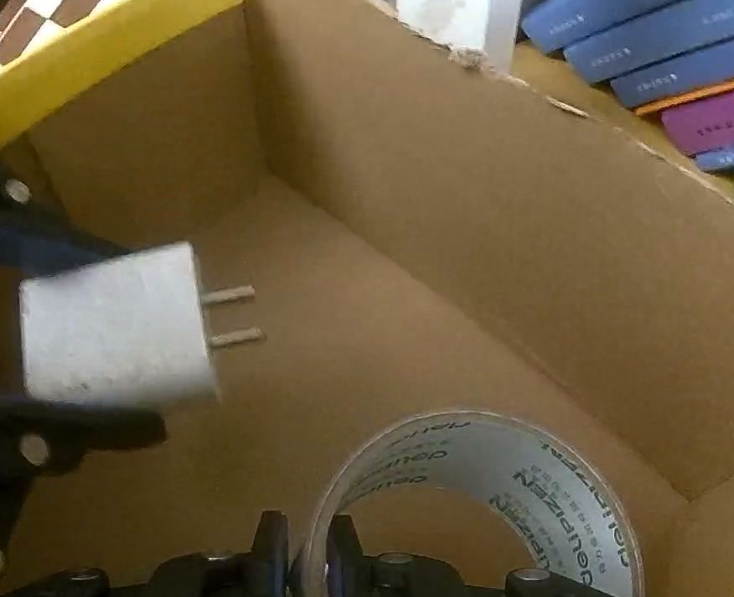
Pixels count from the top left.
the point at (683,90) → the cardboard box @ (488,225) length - 12cm
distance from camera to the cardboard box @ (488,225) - 20cm
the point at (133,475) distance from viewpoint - 21cm
